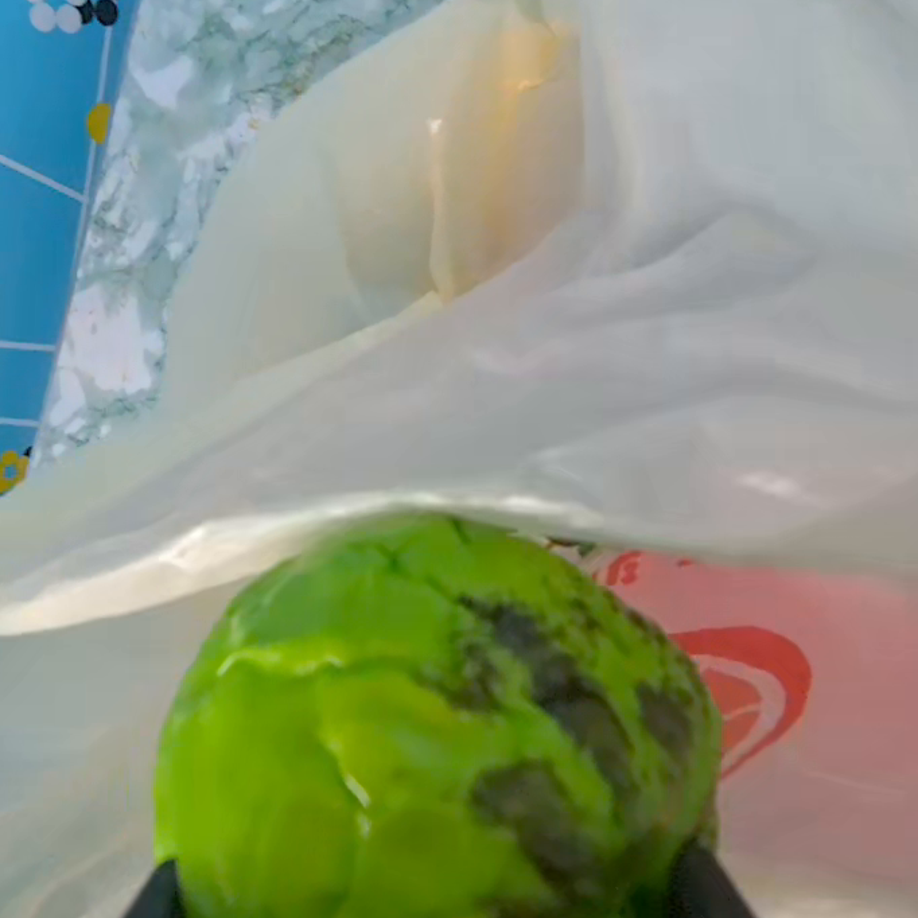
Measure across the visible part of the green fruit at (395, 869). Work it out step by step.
Real size: about 4.4 cm
Edges: (178, 869), (669, 869)
Size in the image = 669 - 178 = 491 px
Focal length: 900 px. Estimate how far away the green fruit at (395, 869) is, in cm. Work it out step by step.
Distance from the camera = focal length * real size / size in the image = 900 * 4.4 / 491 = 8.1 cm
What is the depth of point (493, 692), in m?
0.080
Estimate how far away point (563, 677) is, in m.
0.084
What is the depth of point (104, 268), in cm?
57.7
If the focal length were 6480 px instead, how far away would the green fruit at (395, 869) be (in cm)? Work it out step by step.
Distance from the camera = focal length * real size / size in the image = 6480 * 4.4 / 491 = 58.1 cm
